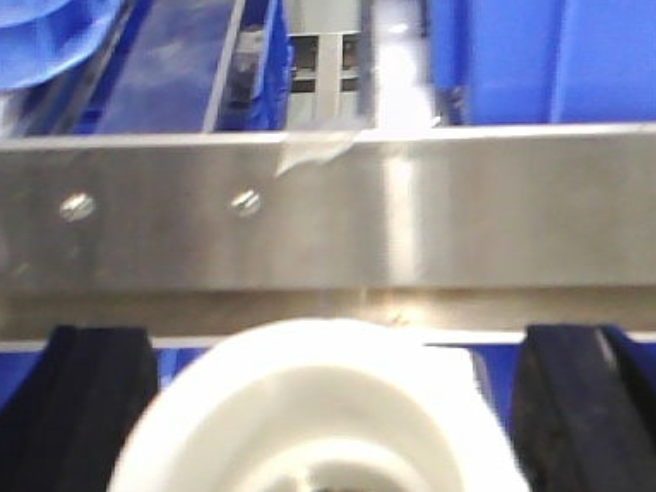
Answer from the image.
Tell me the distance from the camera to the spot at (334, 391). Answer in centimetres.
10.6 centimetres.
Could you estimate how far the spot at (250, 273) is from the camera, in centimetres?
30.7 centimetres.
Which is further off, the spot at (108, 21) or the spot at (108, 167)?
The spot at (108, 21).
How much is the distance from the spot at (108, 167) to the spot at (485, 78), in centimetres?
12.7 centimetres.
